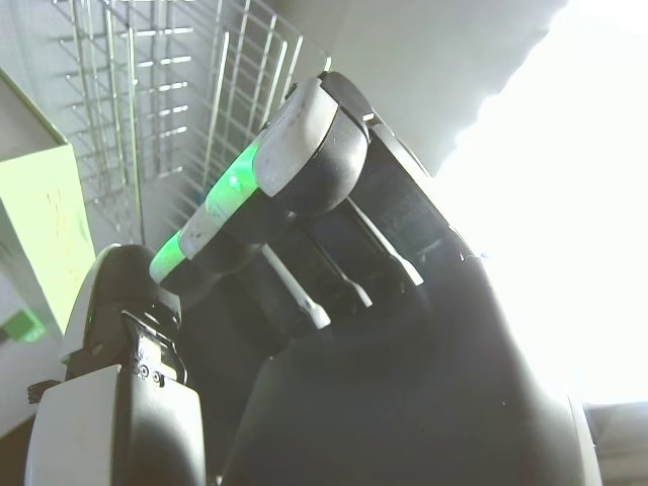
Prompt: Could you estimate how far the spot at (150, 188) is from the camera?
Response: around 0.389 m

Prompt: Could you estimate how far the spot at (56, 164) is from the camera?
Response: around 0.131 m

Prompt: Could you estimate how far the spot at (33, 169) is from the camera?
Response: around 0.123 m

